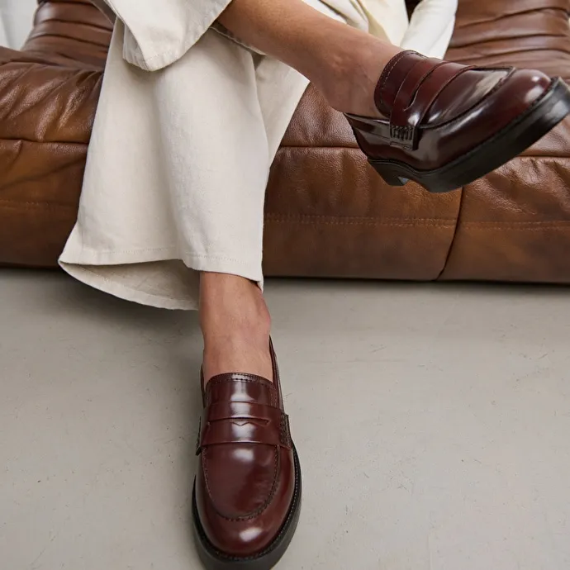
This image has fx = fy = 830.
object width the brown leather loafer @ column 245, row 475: 4.1 in.
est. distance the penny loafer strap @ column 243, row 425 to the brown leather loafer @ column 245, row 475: 2.1 in.
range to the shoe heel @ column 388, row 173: 35.5 in.
